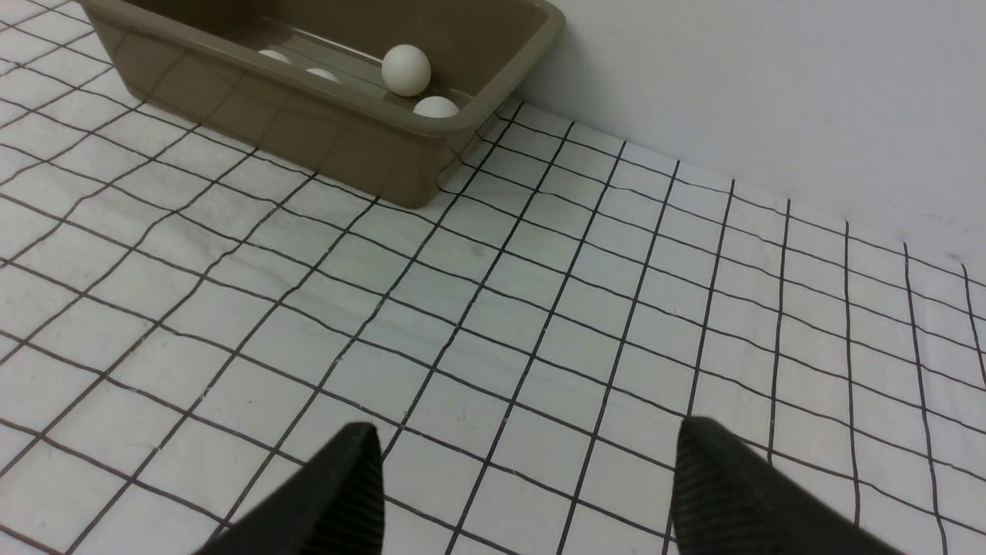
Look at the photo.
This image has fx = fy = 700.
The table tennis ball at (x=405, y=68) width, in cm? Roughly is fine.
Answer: 4 cm
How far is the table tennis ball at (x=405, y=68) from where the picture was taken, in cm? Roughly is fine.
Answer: 56 cm
